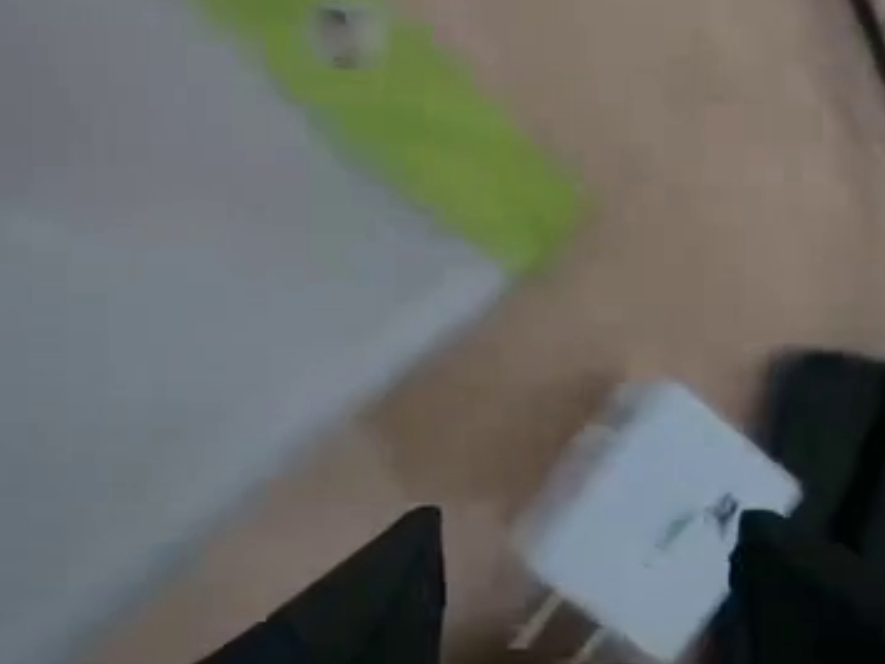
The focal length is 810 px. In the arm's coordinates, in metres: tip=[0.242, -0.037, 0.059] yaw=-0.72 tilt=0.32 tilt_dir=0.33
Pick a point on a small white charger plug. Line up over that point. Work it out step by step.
Small white charger plug: pixel (655, 523)
Spot straight below the gripper: (514, 465)
Offset right in the picture ~ 0.024 m
Offset up in the picture ~ -0.009 m
Picture right, in the arm's axes = (cos(yaw), sin(yaw)) = (cos(-0.72), sin(-0.72)) = (0.752, -0.659)
Picture up, in the arm's axes = (-sin(yaw), cos(yaw)) = (0.659, 0.752)
Move = offset right * picture right + offset up * picture up = 0.024 * (0.752, -0.659) + (-0.009) * (0.659, 0.752) = (0.012, -0.023) m
New position = tip + move = (0.242, -0.037) + (0.012, -0.023) = (0.254, -0.060) m
Distance to move = sqrt(0.012**2 + (-0.023)**2) = 0.026 m
Already lined up (within 0.02 m)? 0.026 >= 0.02, so no
